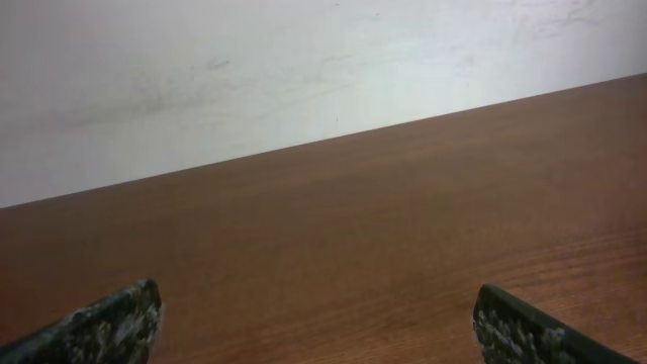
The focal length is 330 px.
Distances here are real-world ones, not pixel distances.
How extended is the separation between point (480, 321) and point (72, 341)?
0.098 metres

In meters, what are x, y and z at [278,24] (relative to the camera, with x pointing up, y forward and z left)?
(0.259, 0.536, 0.076)

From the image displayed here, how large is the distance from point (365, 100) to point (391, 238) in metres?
0.333

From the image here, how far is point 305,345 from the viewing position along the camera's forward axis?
268 millimetres

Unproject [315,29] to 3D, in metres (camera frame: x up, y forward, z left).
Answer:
(0.257, 0.550, 0.015)

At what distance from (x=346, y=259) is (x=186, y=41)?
432 millimetres

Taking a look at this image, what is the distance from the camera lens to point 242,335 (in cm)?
28.6

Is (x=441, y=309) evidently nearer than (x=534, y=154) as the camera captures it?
Yes

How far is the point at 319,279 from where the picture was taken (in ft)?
1.078

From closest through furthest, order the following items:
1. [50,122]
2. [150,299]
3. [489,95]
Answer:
[150,299]
[50,122]
[489,95]

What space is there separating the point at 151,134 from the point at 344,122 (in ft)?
1.155

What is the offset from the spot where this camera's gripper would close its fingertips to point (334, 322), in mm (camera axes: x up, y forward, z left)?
(-87, 188, -9)

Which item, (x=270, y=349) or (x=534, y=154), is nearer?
(x=270, y=349)

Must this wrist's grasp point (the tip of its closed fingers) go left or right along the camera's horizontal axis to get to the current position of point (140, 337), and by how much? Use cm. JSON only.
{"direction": "left", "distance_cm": 4.6}

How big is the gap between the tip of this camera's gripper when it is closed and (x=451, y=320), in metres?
0.218

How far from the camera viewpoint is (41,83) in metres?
0.517

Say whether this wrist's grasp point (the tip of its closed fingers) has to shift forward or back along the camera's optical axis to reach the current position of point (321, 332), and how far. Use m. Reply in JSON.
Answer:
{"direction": "forward", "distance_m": 0.182}

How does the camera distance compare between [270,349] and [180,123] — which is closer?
[270,349]

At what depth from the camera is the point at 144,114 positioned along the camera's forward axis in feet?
1.852

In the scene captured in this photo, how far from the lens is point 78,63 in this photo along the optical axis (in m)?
0.513

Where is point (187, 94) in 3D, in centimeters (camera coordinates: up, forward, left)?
(15.1, 56.2, 23.6)

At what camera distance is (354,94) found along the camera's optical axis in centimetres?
61.0

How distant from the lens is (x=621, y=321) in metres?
0.247

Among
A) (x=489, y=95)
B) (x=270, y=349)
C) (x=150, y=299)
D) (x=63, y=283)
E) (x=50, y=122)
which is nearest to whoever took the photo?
(x=150, y=299)

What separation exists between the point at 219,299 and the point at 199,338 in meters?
0.042

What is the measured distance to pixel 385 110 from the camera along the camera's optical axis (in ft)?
2.085

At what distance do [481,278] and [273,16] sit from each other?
0.482 meters
